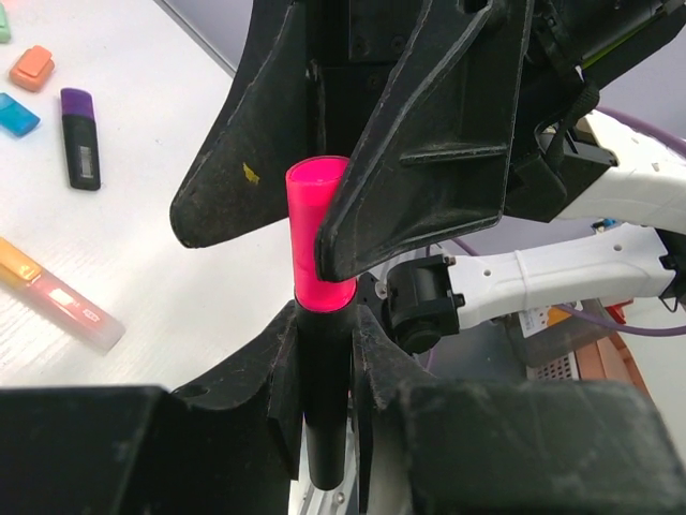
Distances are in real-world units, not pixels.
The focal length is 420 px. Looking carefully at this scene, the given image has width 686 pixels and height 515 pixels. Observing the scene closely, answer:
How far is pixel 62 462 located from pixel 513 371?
0.793 metres

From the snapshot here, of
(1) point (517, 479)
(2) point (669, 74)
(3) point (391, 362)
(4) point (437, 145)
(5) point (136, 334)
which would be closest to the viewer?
(1) point (517, 479)

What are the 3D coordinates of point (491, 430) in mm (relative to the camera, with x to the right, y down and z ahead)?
(11, 13, 32)

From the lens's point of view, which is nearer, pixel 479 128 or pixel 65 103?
pixel 479 128

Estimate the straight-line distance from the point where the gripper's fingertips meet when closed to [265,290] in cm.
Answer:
32.3

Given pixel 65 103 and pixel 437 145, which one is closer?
pixel 437 145

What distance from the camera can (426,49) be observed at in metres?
0.106

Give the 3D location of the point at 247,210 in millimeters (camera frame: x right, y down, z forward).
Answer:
(-31, -17, 132)

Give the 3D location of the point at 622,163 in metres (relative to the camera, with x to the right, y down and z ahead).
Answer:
(0.175, -0.063, 0.263)

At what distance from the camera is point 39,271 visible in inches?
12.07

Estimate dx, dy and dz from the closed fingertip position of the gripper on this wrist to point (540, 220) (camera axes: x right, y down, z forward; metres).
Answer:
(0.128, -0.043, 0.113)

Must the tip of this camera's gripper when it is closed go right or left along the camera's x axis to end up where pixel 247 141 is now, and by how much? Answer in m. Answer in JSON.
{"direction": "left", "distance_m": 0.024}

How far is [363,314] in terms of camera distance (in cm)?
12.8

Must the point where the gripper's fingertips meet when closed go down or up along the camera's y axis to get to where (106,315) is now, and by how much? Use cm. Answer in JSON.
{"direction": "down", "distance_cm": 2.5}

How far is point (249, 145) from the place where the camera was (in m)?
0.128

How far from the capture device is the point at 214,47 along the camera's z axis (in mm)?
630

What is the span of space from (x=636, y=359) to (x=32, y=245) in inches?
40.59

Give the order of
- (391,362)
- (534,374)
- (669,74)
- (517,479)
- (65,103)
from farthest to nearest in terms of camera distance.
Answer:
(534,374) → (669,74) → (65,103) → (391,362) → (517,479)

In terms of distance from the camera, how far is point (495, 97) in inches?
4.85

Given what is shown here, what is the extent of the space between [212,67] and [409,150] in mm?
564

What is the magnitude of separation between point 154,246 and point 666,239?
468 mm

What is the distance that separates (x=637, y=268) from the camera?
370mm

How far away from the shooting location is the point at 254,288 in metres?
0.453

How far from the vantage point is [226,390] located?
73 mm

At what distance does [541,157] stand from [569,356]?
1.792 feet

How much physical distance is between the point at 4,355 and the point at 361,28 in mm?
312

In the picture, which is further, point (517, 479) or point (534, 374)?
point (534, 374)
